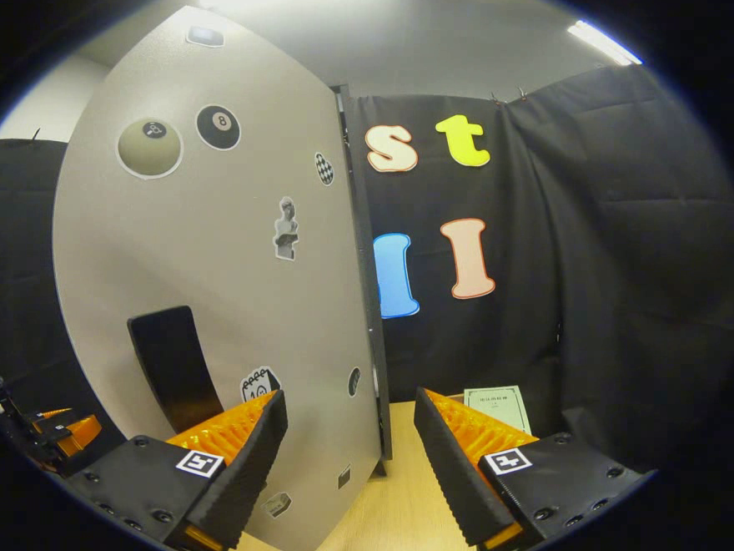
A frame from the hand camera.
- How far is the open cabinet door located at (213,295) from me, looking through this camera (meters)?
= 0.150
- How far is the spot at pixel (423,149) from me, looking through this camera (meters)?
= 0.892
- How far is the spot at pixel (308,252) from me, looking through this camera (meters)?
= 0.261
- How far is the spot at pixel (364,289) from me, looking through this camera (meters)?
= 0.388
- How far is the spot at pixel (305,306) from me, looking through this camera (meters)?
= 0.249
- How far is the spot at pixel (455,119) from me, looking through this camera (meters)?
= 0.903
- Is the spot at pixel (225,320) at a shallower depth than the spot at pixel (534,331)? Write 1 for yes and 0 for no.
= 1
